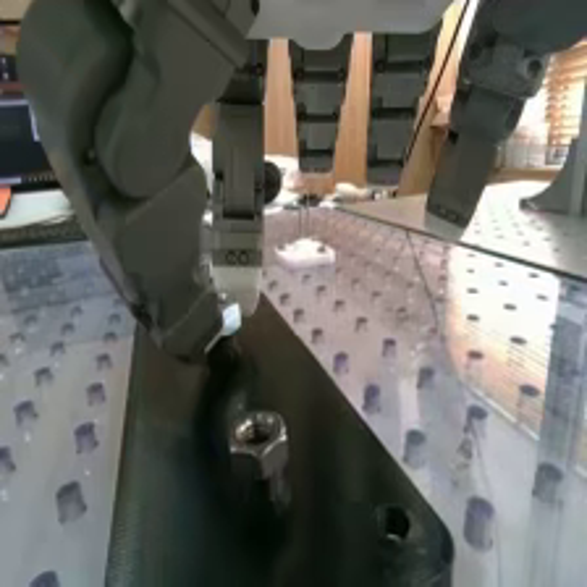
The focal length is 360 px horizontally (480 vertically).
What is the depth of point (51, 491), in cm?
10.2
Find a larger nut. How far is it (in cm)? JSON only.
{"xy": [258, 438], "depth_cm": 8.6}
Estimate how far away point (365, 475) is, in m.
0.089
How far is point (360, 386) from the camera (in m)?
0.136
